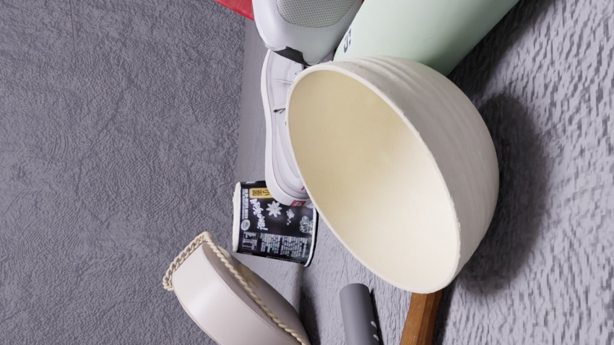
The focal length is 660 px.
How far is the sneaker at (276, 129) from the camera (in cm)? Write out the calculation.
Edges: (281, 55), (287, 205)
Real span across the view ≈ 18.8 cm
Span in the image = √((287 - 281)² + (205 - 55)²) = 150 px
Distance from the camera = focal length × real span / span in the image = 660 × 18.8 / 150 = 82.7 cm
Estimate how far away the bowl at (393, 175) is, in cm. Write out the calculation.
Edges: (400, 59), (400, 289)
Real span across the view ≈ 14.2 cm
Span in the image = 289 - 59 = 230 px
Distance from the camera = focal length × real span / span in the image = 660 × 14.2 / 230 = 40.7 cm
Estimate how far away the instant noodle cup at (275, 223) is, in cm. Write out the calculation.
Edges: (232, 221), (318, 221)
Real span across the view ≈ 12.6 cm
Span in the image = 318 - 232 = 86 px
Distance from the camera = focal length × real span / span in the image = 660 × 12.6 / 86 = 96.7 cm
